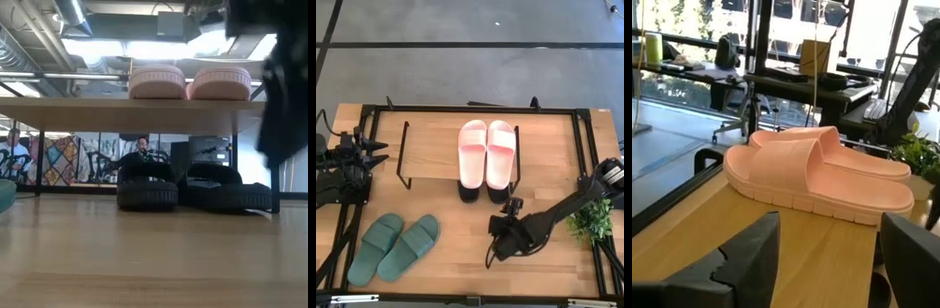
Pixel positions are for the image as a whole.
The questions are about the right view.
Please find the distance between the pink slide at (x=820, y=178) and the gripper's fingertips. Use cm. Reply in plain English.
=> About 26.8 cm straight-line.
